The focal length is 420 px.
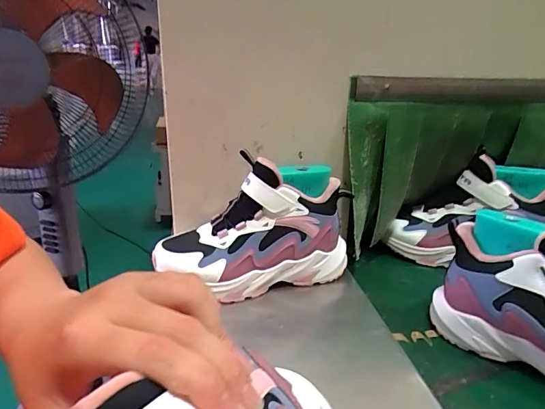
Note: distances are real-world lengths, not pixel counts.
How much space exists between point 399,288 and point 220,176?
0.948 ft

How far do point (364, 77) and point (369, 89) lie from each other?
1.02 inches

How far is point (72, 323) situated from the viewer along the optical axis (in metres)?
0.193

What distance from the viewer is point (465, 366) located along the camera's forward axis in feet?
1.400

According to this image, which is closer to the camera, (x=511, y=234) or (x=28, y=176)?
(x=511, y=234)

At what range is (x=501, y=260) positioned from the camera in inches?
16.23

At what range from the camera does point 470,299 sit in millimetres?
444

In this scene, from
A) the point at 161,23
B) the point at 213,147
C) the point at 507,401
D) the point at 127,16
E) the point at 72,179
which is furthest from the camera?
the point at 72,179

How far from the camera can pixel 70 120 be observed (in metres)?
0.858

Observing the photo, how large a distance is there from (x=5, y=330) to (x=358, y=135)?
1.359 ft

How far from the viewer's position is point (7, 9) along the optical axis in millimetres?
735

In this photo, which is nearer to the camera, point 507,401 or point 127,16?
point 507,401

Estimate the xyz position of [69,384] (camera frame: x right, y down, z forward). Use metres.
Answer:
(-0.092, 0.081, 0.190)

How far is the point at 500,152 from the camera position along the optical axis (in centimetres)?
59.9

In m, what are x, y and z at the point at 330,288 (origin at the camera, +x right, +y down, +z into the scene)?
(0.073, 0.104, 0.522)

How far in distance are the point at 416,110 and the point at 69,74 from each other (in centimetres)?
63.9

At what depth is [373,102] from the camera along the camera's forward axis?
1.701 feet

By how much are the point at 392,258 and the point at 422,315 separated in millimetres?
147

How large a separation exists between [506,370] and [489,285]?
9.0 centimetres

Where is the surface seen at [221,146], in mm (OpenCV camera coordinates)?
(-61, -71, 506)

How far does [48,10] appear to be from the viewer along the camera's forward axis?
2.395 ft

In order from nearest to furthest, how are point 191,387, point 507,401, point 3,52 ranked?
1. point 191,387
2. point 507,401
3. point 3,52

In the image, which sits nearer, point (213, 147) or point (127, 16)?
point (213, 147)
